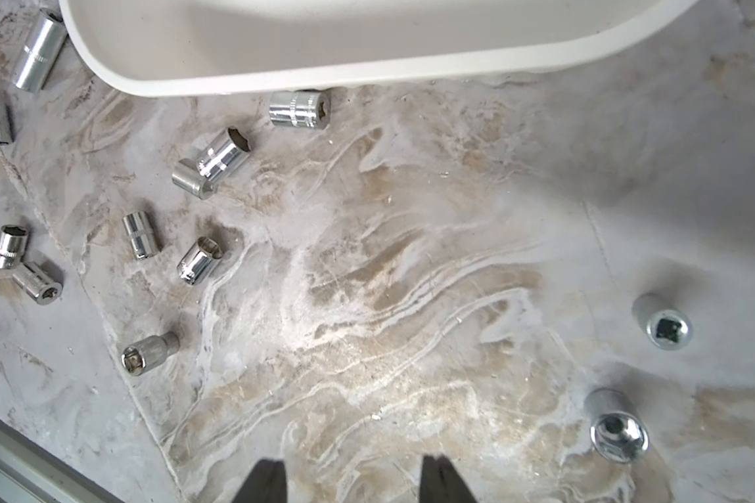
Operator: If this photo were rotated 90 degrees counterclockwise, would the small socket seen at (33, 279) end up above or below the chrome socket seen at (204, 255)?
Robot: below
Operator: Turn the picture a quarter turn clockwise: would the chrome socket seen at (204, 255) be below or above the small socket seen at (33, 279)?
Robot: below
